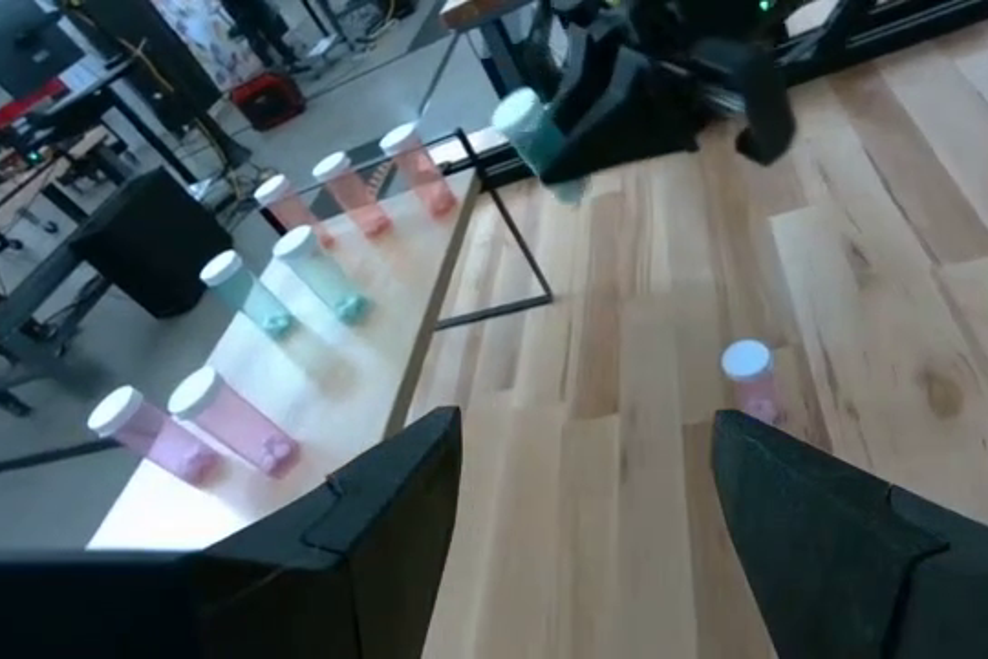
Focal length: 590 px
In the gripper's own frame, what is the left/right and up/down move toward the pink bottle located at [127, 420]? Left 22.3 cm / down 8.8 cm
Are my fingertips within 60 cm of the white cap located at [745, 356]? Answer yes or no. Yes
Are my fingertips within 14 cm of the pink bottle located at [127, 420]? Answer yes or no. No
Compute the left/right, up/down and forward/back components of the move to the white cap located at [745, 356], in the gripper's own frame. Right 10.4 cm / down 7.2 cm / forward 21.7 cm
